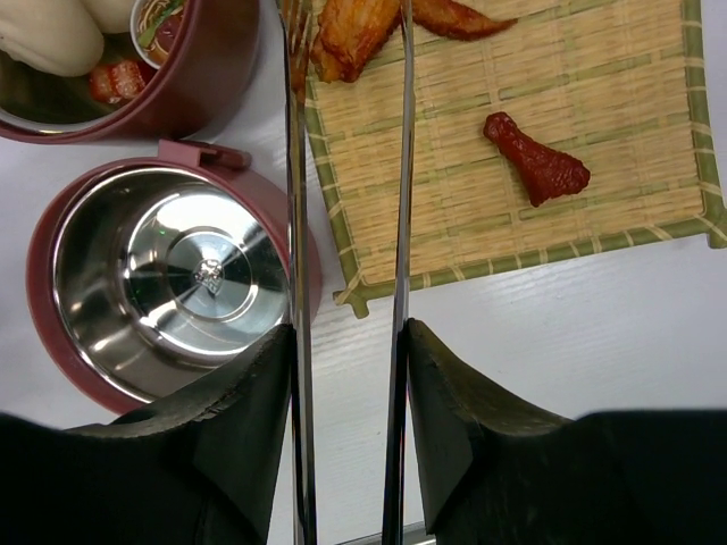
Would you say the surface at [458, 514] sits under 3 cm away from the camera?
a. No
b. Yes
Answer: a
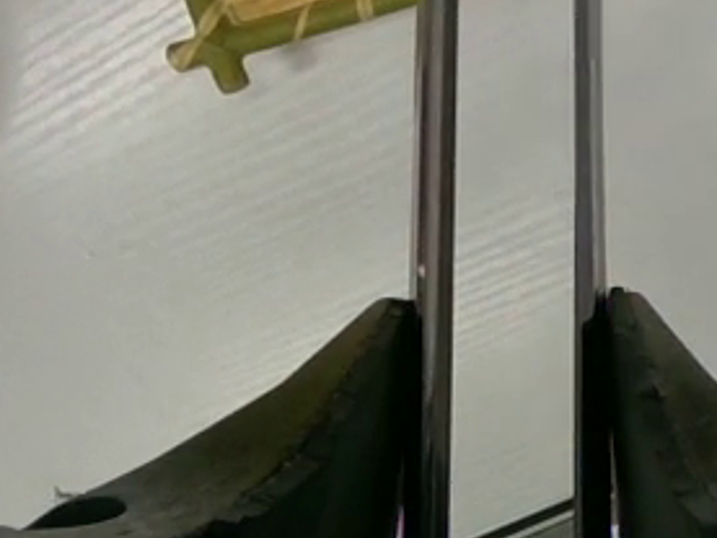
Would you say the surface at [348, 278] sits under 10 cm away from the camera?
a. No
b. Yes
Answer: a
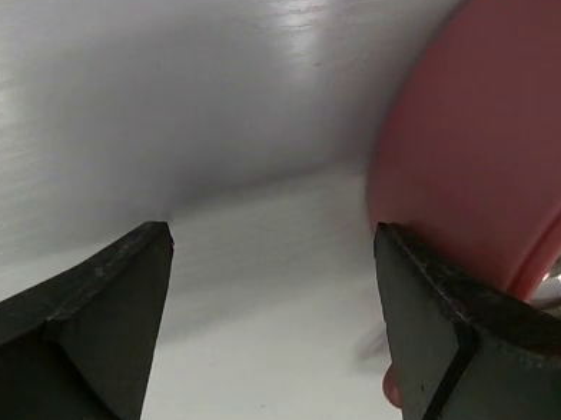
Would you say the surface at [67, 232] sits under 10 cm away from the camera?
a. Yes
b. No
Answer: b
